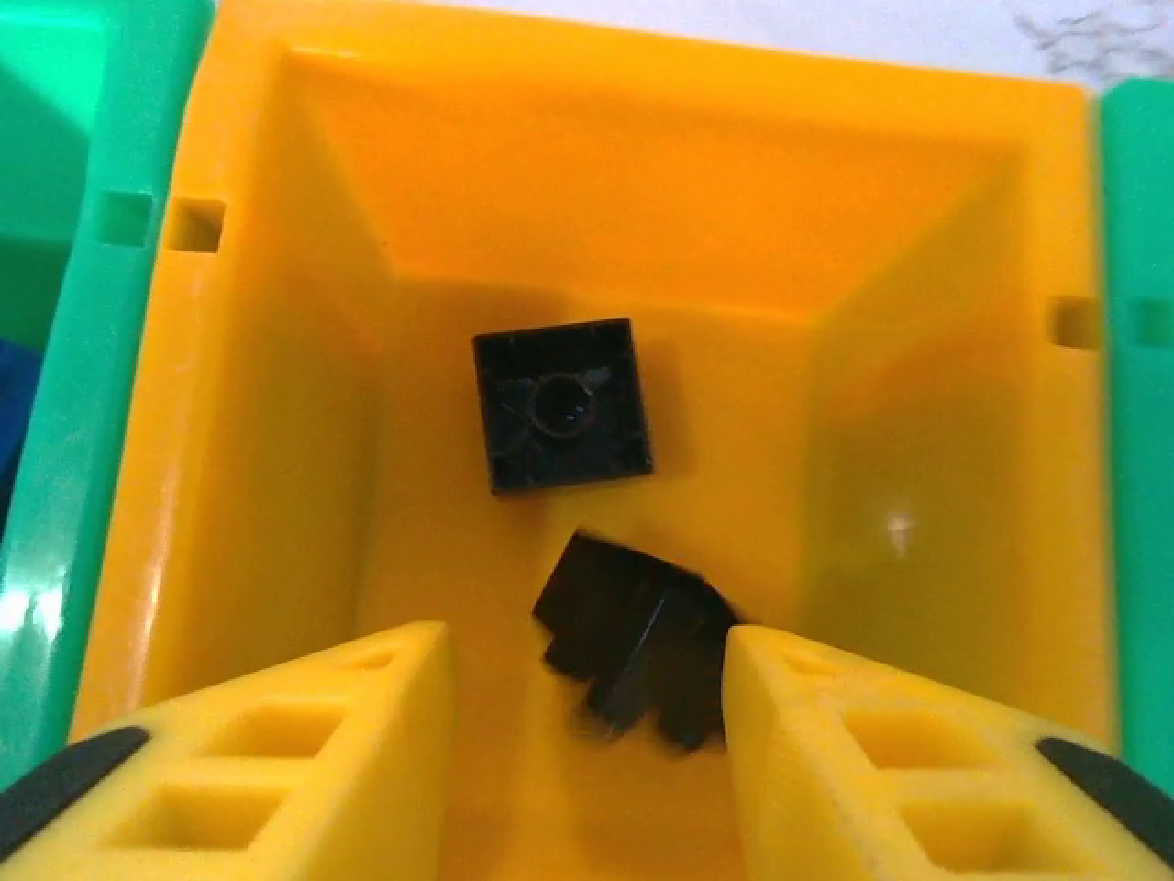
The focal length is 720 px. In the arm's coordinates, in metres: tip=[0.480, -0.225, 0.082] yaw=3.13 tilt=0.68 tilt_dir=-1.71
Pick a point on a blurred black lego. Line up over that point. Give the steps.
Blurred black lego: pixel (633, 643)
Spot straight below the gripper: (568, 625)
Gap right in the image ≈ 0.011 m
Gap up in the image ≈ -0.002 m
Image right, in the arm's axes = (cos(yaw), sin(yaw)) = (cos(3.13), sin(3.13)) = (-1.000, 0.012)
Image up, in the arm's axes = (-sin(yaw), cos(yaw)) = (-0.012, -1.000)
Move = gap right · image right + gap up · image up = 0.011 · (-1.000, 0.012) + (-0.002) · (-0.012, -1.000) = (-0.011, 0.002) m
Target = tip + move = (0.480, -0.225) + (-0.011, 0.002) = (0.469, -0.223) m
Length of the move = √((-0.011)² + 0.002²) = 0.011 m
Lined up before the move (within 0.02 m)? 0.011 < 0.02, so yes
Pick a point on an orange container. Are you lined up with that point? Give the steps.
Orange container: pixel (239, 457)
Spot straight below the gripper: (568, 625)
Gap right in the image ≈ -0.046 m
Gap up in the image ≈ 0.025 m
Image right, in the arm's axes = (cos(yaw), sin(yaw)) = (cos(3.13), sin(3.13)) = (-1.000, 0.012)
Image up, in the arm's axes = (-sin(yaw), cos(yaw)) = (-0.012, -1.000)
Move = gap right · image right + gap up · image up = -0.046 · (-1.000, 0.012) + 0.025 · (-0.012, -1.000) = (0.046, -0.026) m
Target = tip + move = (0.480, -0.225) + (0.046, -0.026) = (0.526, -0.251) m
Length of the move = √(0.046² + (-0.026)²) = 0.053 m
Lined up (within 0.02 m)? 0.053 ≥ 0.02, so no
